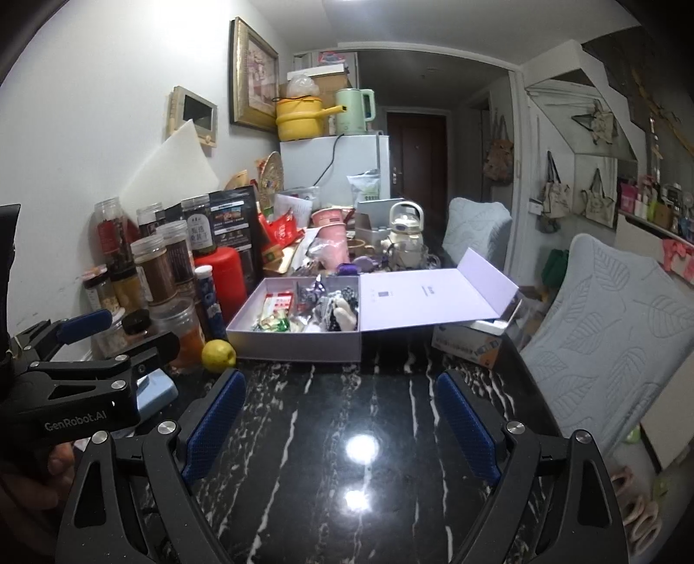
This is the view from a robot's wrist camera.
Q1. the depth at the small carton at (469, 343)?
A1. Close to 38.7 centimetres.

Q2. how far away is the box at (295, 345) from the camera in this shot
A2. Somewhere near 41.0 centimetres.

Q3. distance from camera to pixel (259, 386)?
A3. The camera is 37.4 centimetres from pixel (259, 386).

